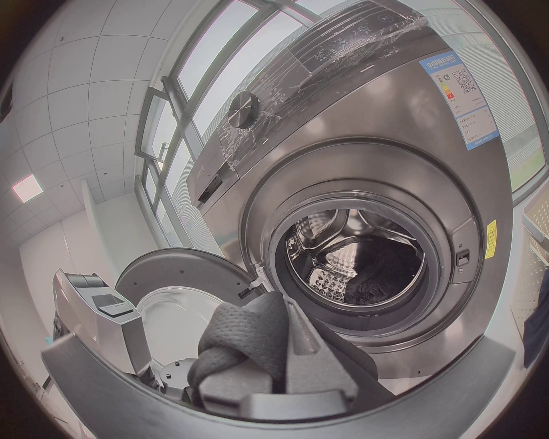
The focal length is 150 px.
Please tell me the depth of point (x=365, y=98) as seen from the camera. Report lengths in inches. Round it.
5 inches.
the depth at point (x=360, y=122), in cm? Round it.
13 centimeters.
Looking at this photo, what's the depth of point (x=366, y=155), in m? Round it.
0.15 meters.
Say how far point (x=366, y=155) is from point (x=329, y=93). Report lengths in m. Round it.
0.08 meters.
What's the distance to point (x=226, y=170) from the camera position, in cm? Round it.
26 centimeters.
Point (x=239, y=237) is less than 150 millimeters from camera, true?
No.
